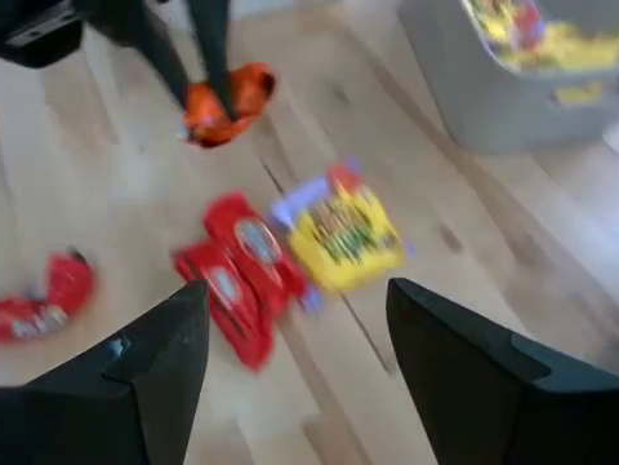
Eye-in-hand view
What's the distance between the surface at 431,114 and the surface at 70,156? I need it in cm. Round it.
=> Straight line: 28cm.
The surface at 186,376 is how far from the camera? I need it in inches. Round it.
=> About 3in from the camera.
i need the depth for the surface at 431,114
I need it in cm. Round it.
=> It's about 33cm away.
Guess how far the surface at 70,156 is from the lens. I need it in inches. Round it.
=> Depth: 12in.
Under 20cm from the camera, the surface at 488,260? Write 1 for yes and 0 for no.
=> 0
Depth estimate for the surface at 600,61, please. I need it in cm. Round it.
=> About 29cm.
